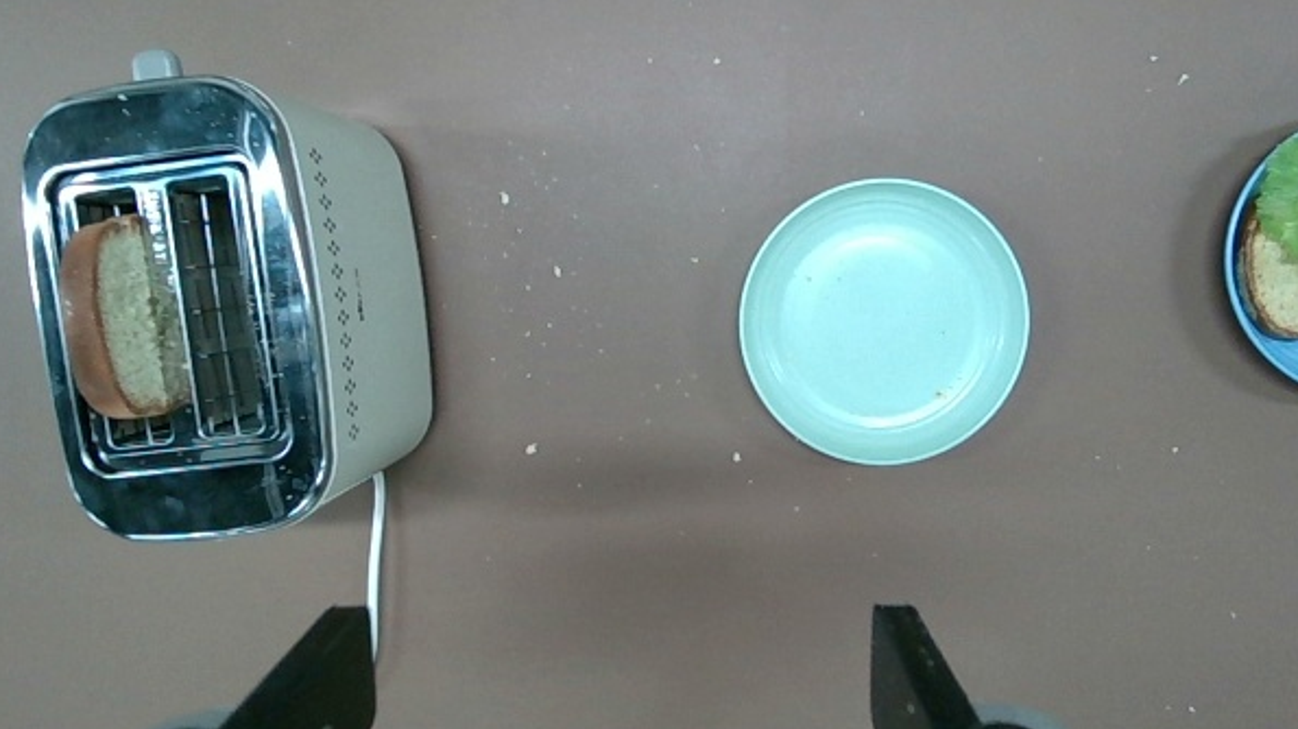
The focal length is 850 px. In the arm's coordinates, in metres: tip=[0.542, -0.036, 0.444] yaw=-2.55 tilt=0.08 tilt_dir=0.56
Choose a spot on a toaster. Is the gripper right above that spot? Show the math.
Toaster: at (271, 206)
Spot straight below the gripper: (713, 336)
Gap right in the image ≈ -0.223 m
Gap up in the image ≈ 0.093 m
Image right, in the arm's axes = (cos(yaw), sin(yaw)) = (cos(-2.55), sin(-2.55)) = (-0.830, -0.558)
Image up, in the arm's axes = (-sin(yaw), cos(yaw)) = (0.558, -0.830)
Move = gap right × image right + gap up × image up = -0.223 × (-0.830, -0.558) + 0.093 × (0.558, -0.830) = (0.237, 0.047) m
Goal = tip + move = (0.542, -0.036) + (0.237, 0.047) = (0.779, 0.011) m
Distance to move = √(0.237² + 0.047²) = 0.242 m
Lined up (within 0.02 m)? 0.242 ≥ 0.02, so no
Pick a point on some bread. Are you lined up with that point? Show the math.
Bread: at (121, 326)
Spot straight below the gripper: (713, 336)
Gap right in the image ≈ -0.287 m
Gap up in the image ≈ 0.034 m
Image right, in the arm's axes = (cos(yaw), sin(yaw)) = (cos(-2.55), sin(-2.55)) = (-0.830, -0.558)
Image up, in the arm's axes = (-sin(yaw), cos(yaw)) = (0.558, -0.830)
Move = gap right × image right + gap up × image up = -0.287 × (-0.830, -0.558) + 0.034 × (0.558, -0.830) = (0.257, 0.132) m
Goal = tip + move = (0.542, -0.036) + (0.257, 0.132) = (0.799, 0.096) m
Distance to move = √(0.257² + 0.132²) = 0.289 m
Lined up (within 0.02 m)? 0.289 ≥ 0.02, so no
